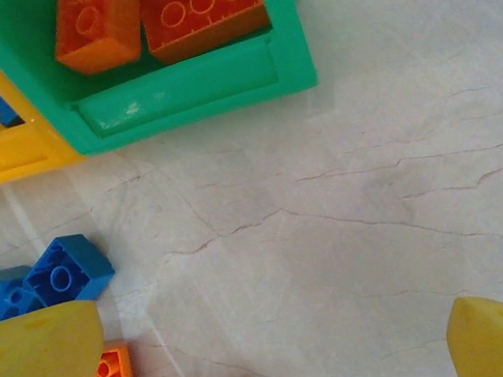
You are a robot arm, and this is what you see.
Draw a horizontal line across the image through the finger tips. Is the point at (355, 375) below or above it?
Below.
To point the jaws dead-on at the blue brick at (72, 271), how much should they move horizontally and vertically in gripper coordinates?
Left by 4.1 inches, then down by 2.7 inches.
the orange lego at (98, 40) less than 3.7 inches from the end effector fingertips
No.
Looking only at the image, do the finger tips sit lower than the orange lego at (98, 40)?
Yes.
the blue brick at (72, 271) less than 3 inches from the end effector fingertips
No.
